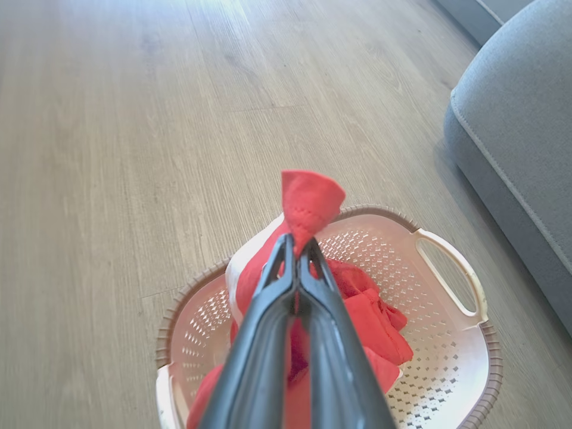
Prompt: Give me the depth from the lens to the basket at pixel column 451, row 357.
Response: About 31.3 centimeters.

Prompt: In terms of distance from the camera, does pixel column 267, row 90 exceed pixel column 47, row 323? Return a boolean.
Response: True

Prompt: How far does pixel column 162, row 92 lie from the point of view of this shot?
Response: 56.2 centimeters from the camera.

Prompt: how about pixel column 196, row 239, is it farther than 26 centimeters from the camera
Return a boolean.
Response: True

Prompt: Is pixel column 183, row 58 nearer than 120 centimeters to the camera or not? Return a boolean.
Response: True

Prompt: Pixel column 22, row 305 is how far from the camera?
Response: 37.0 centimeters from the camera.

